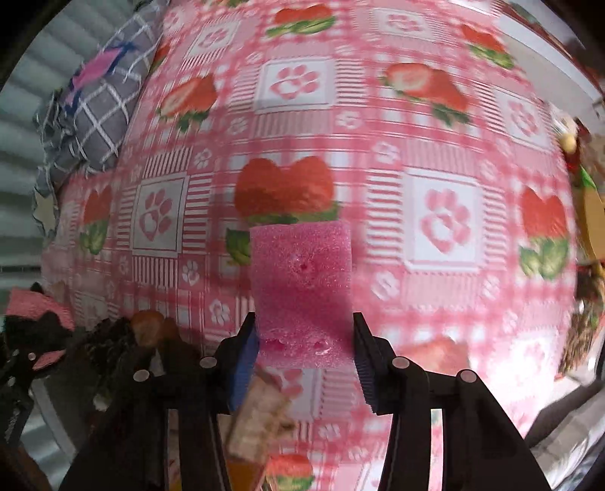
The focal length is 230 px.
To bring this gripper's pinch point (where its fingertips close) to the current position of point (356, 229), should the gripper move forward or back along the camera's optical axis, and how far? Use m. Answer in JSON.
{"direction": "forward", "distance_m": 0.030}

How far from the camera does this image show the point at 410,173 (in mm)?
154

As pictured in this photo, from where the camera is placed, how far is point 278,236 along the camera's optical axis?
0.108 meters

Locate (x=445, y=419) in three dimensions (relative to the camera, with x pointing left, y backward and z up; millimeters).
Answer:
(-50, -57, -58)

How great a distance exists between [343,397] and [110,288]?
263mm

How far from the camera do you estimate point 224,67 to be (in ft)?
0.595

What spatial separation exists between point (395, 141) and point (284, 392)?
0.217 metres

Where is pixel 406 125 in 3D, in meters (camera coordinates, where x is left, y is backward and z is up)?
(-0.083, -0.155, 0.108)

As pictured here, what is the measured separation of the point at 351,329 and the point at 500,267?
0.146 m

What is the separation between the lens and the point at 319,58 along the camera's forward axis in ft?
0.545

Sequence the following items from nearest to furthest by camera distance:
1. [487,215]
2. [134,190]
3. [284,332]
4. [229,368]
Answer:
[229,368]
[284,332]
[487,215]
[134,190]

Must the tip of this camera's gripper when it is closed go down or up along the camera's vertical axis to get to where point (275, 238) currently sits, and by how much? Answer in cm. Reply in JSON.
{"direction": "up", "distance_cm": 4.6}

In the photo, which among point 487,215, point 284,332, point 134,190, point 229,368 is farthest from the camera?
point 134,190

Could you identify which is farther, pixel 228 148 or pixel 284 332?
pixel 228 148

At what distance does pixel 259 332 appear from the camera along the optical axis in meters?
0.108

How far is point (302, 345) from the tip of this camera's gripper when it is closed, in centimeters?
2.5

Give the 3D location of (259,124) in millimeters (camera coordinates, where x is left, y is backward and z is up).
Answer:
(38, -172, 114)

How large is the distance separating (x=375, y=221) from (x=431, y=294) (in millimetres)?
68

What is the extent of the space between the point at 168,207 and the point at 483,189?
27.2cm

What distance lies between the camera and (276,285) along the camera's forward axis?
4.21 inches

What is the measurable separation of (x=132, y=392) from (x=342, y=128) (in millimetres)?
204

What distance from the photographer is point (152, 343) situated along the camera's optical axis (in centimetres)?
18.3

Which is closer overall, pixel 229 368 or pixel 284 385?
pixel 229 368

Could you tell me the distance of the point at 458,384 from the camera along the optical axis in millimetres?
62

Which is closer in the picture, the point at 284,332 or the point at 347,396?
the point at 284,332

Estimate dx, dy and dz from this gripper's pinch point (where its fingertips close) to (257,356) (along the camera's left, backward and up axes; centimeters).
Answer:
(2.5, 2.0, -1.3)

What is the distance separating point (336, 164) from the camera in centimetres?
16.2
